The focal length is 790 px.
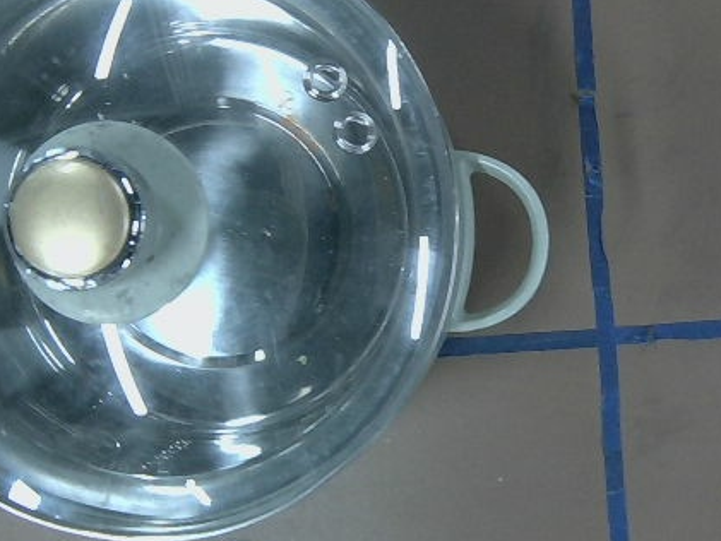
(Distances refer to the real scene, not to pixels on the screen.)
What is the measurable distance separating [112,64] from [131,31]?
0.78 inches

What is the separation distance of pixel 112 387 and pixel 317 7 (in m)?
0.192

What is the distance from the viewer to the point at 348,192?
390mm

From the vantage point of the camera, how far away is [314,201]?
39.9 cm

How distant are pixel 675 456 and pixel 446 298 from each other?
19.9 centimetres

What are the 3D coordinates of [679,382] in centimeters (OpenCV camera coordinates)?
(17.1, 6.0, 41.1)

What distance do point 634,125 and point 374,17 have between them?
185mm

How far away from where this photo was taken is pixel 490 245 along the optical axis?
1.390ft

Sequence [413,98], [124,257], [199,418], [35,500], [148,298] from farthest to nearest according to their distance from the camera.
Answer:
[199,418], [35,500], [413,98], [148,298], [124,257]

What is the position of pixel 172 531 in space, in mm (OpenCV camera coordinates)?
(-72, 100, 314)

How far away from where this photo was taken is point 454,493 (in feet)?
1.406

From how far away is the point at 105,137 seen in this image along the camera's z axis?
278 mm

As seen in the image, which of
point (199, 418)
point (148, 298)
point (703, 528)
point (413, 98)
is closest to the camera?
point (148, 298)

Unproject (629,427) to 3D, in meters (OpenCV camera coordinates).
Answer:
(0.144, 0.085, 0.415)

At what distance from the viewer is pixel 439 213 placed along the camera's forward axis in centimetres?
30.1

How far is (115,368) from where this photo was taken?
0.374 meters

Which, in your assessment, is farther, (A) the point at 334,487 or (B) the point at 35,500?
(A) the point at 334,487

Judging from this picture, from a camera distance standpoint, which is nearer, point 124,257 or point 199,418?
point 124,257

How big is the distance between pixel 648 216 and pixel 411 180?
17.1 cm

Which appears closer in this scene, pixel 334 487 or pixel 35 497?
pixel 35 497

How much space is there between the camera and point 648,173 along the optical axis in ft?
1.352

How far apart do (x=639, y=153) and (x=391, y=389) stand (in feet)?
0.680

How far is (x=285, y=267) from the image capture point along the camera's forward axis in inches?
15.60
